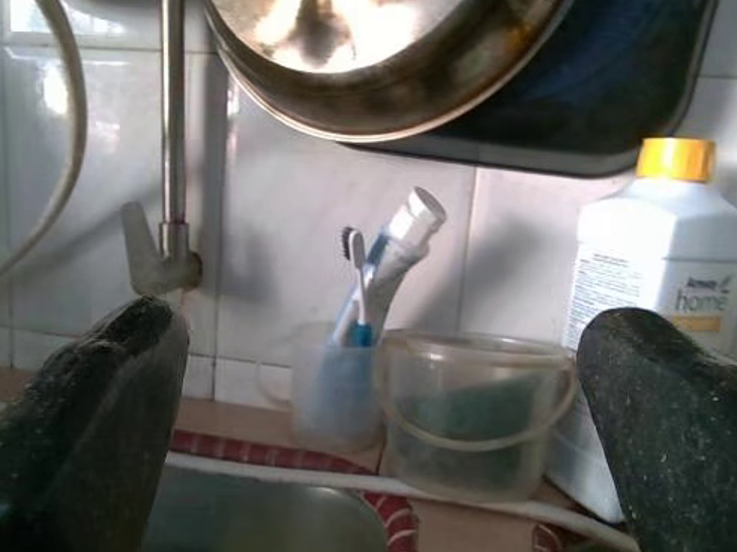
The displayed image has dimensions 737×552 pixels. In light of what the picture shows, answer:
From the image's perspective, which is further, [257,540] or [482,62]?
[257,540]

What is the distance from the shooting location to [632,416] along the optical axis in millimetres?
88

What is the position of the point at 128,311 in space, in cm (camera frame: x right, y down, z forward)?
(-3.6, 0.5, 8.8)

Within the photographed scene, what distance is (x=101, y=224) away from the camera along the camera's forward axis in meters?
0.479

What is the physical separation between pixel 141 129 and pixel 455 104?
24.5 centimetres

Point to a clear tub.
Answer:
(472,416)

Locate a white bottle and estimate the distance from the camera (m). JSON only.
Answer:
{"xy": [668, 246], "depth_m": 0.334}

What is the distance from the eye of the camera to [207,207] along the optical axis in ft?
1.531

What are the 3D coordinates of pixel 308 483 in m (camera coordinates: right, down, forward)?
(-0.039, 0.134, 0.384)

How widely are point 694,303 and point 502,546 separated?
0.560ft

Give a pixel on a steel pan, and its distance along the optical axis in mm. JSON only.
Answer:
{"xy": [376, 30], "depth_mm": 352}

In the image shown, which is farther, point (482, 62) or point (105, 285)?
point (105, 285)

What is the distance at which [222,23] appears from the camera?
390 mm

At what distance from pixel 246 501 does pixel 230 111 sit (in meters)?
0.282

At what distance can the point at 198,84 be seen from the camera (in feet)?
1.482

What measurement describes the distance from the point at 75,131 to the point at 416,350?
0.871 ft

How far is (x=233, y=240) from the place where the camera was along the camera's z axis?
1.536ft

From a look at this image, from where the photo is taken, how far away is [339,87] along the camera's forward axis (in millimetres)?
374

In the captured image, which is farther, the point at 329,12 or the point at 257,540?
the point at 257,540

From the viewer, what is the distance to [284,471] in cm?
39.0
